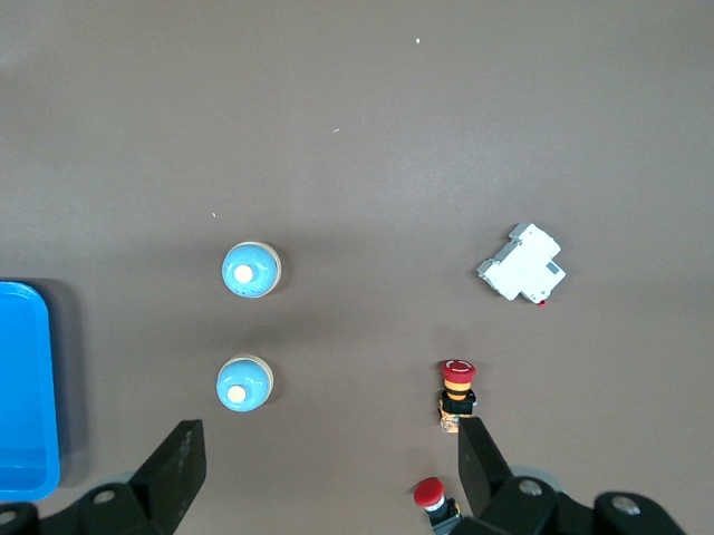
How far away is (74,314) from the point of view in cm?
50.9

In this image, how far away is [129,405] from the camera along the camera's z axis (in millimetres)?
523

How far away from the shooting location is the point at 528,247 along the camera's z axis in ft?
1.48

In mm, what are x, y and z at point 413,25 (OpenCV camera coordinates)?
(57, -261, 457)

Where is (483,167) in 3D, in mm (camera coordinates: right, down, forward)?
(136, -112, 475)

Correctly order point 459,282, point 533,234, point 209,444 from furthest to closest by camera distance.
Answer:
point 209,444 → point 459,282 → point 533,234

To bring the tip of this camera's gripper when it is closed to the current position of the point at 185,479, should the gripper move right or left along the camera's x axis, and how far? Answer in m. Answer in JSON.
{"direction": "left", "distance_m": 0.043}

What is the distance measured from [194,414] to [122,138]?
0.33 m

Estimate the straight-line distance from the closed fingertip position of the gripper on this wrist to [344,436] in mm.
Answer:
385

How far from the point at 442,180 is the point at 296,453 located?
36.8 cm

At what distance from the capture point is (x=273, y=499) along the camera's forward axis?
535 millimetres

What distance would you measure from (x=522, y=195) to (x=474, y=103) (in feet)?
0.37

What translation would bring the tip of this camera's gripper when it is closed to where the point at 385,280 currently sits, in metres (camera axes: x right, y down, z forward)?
(0.040, -0.047, 0.331)

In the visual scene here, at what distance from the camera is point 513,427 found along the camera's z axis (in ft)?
1.69

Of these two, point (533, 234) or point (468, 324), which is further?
point (468, 324)

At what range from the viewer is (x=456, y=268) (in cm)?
49.1

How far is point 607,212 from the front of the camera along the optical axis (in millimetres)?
478

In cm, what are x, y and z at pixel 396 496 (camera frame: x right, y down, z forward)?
(4.5, 28.1, 53.0)

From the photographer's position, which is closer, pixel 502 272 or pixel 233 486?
pixel 502 272

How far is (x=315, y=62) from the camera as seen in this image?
0.47m

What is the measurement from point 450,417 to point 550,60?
1.330 ft

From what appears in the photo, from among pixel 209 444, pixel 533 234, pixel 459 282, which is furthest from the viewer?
pixel 209 444

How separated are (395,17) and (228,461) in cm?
55.0

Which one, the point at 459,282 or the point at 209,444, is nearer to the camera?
the point at 459,282

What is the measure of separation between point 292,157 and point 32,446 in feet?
1.57

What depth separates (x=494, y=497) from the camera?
10.3cm

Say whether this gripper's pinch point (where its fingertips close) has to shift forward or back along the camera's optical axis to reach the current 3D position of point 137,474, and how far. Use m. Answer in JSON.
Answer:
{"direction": "back", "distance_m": 0.048}
